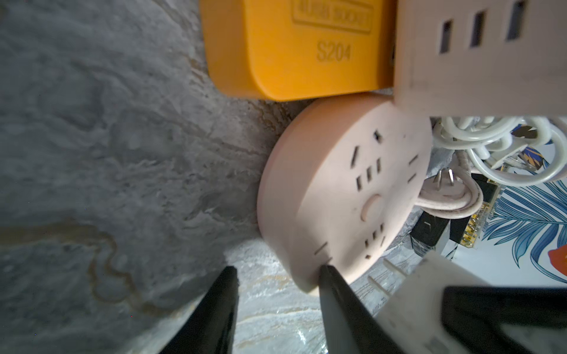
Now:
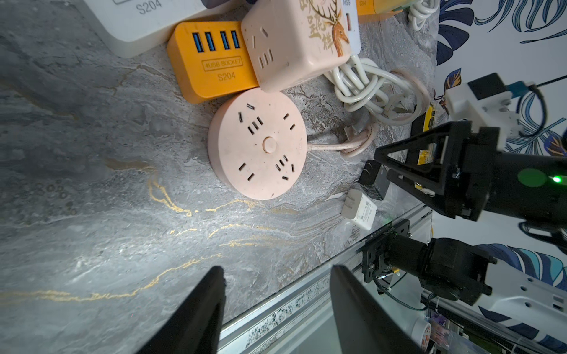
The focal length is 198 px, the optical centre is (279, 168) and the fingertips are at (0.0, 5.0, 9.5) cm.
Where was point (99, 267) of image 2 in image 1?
out of view
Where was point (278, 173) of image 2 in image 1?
[362, 252]
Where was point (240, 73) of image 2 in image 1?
[361, 52]
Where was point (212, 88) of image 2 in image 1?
[299, 75]
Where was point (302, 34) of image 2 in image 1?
out of view
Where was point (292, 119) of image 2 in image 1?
[417, 164]
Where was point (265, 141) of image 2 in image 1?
[369, 203]
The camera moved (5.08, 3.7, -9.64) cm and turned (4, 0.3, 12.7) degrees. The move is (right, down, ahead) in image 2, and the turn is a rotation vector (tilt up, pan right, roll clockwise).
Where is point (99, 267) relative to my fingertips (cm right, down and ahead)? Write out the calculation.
Match in image 1: out of view, so can't triangulate
Depth ≈ 14.4 cm
Right of the camera ≈ -13.1 cm
Down from the camera ≈ 6.8 cm
From the fingertips = (right, down, depth) - fingertips = (-13.1, 6.8, 14.4) - (0.0, 5.0, 9.5) = (-13.1, 1.8, 4.9) cm
If I closed now, would that point be between the fingertips? no
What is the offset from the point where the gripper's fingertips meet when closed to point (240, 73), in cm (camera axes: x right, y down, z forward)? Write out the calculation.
Match in image 1: (361, 52)
Lens distortion: small
With the camera's turn undone = (361, 52) rotated by (-4, -0.3, -12.7) degrees = (332, 56)
Shift in x = 332 - 240 = 92 px
Pixels from centre = 332 - 279 = 53 px
Depth = (focal length · move right - pixels from centre · move ahead) / shift = (198 · 5.08 - 53 · (-9.64)) / 92 = (1005.84 - (-510.92)) / 92 = 1516.76 / 92 = 16.5 cm
Right of the camera ≈ -3.2 cm
Down from the camera ≈ -7.4 cm
From the fingertips = (right, down, depth) - fingertips = (-3.2, -7.4, 16.5) - (0.0, 5.0, 9.5) = (-3.2, -12.4, 7.0) cm
If I closed now, would that point be between the fingertips? no
